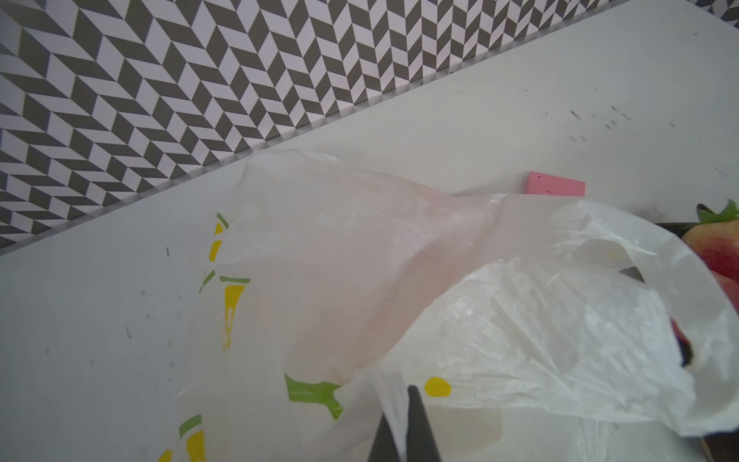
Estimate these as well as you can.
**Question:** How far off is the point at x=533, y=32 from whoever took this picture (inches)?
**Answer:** approx. 17.5 in

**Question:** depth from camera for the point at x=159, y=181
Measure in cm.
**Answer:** approx. 39.3 cm

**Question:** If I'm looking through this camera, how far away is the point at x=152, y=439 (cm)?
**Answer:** approx. 24.1 cm

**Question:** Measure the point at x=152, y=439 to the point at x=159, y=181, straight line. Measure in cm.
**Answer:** approx. 32.5 cm

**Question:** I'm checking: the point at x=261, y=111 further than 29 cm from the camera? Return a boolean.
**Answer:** true

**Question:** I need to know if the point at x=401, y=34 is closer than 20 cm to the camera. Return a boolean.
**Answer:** false

